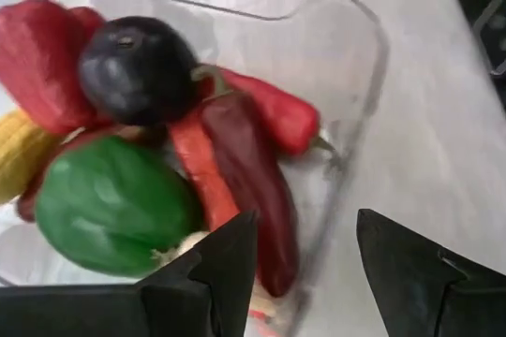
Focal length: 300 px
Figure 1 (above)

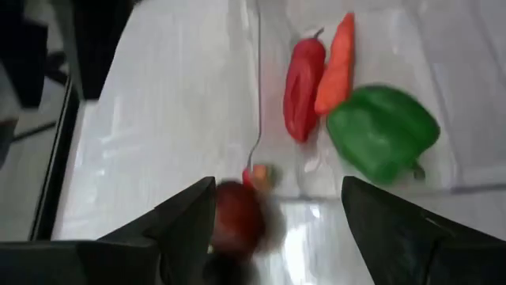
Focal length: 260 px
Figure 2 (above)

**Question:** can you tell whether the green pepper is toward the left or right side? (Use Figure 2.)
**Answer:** right

